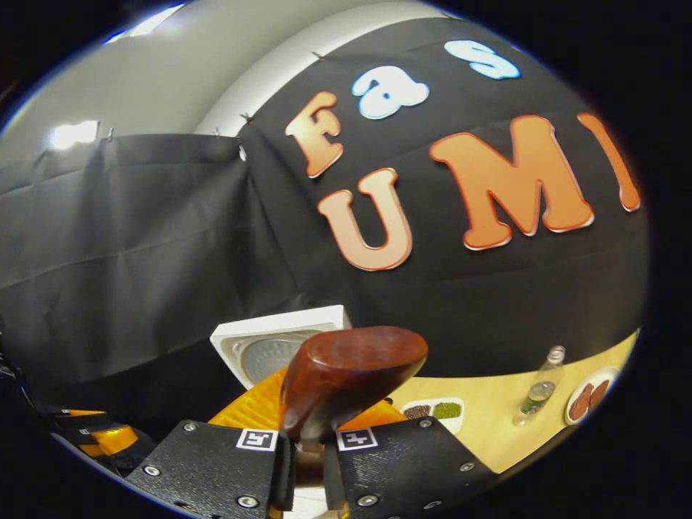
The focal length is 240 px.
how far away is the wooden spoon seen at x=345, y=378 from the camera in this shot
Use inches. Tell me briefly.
About 2.1 inches from the camera.

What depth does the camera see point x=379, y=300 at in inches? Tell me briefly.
Looks like 31.2 inches.

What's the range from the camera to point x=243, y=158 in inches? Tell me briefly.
Roughly 43.0 inches from the viewpoint.

